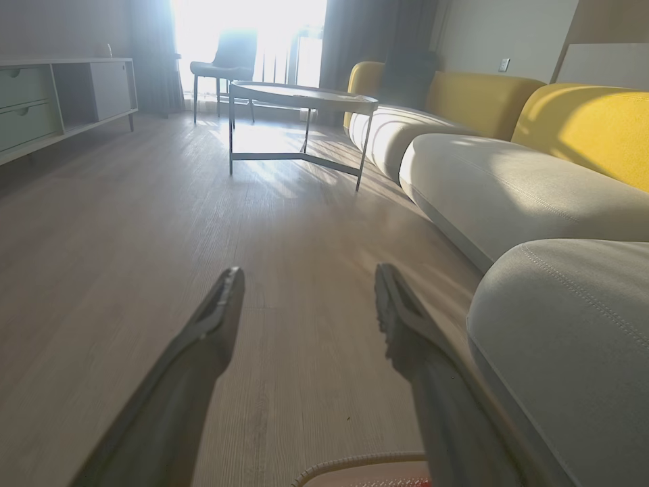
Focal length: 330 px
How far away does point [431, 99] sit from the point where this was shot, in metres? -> about 2.805 metres
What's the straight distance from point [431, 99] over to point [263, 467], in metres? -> about 2.954 metres
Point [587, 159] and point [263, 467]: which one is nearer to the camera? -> point [263, 467]
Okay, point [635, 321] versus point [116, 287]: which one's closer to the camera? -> point [635, 321]
